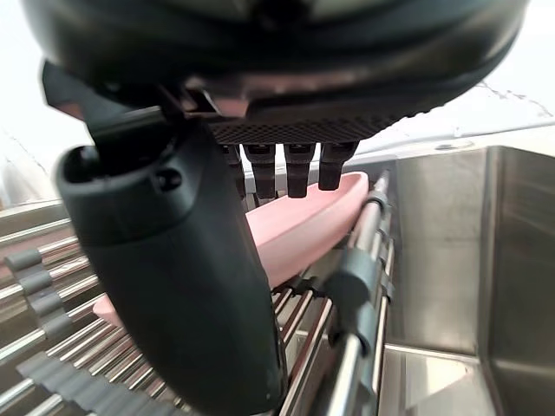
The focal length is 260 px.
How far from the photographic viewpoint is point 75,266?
0.191 metres

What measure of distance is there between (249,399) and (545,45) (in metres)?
0.420

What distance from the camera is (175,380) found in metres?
0.066

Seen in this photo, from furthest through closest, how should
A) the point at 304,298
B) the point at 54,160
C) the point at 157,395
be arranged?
the point at 54,160, the point at 304,298, the point at 157,395

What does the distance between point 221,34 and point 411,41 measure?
1.15 inches

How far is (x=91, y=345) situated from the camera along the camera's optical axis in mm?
180

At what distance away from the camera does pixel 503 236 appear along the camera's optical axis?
20.0cm

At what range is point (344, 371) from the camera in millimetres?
70

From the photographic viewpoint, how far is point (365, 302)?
0.263 feet

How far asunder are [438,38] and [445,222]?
212 mm

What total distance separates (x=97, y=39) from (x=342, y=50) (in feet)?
0.126

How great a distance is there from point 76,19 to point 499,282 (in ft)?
0.935

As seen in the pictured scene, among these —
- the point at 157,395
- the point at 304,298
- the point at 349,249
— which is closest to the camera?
the point at 349,249

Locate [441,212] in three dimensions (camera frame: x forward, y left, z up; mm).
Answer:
(216, -133, -1)

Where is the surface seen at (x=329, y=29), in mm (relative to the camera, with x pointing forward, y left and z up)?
(38, -7, 27)

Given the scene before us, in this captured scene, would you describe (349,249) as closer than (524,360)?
Yes

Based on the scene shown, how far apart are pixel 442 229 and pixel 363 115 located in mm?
200

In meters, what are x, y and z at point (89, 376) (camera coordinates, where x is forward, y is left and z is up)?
(0.150, 0.111, -0.096)

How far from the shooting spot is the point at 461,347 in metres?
0.246

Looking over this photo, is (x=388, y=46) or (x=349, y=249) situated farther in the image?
(x=349, y=249)

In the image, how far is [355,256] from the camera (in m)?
0.091

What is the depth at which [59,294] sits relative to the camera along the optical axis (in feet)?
0.587

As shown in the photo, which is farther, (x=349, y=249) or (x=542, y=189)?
(x=542, y=189)
